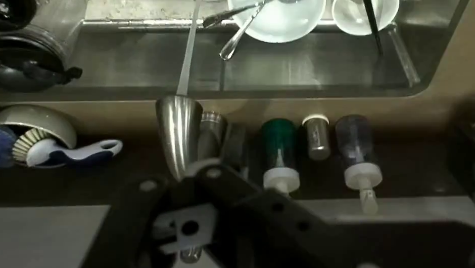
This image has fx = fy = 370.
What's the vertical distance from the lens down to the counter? 15.7 inches
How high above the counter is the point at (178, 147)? 7.0 inches
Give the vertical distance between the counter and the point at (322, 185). 3.2 inches
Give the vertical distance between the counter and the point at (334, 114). 0.0 inches
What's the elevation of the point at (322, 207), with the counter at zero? 4.6 inches
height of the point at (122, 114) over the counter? 0.0 inches
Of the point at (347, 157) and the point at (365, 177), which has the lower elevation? The point at (347, 157)
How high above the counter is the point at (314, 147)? 2.3 inches
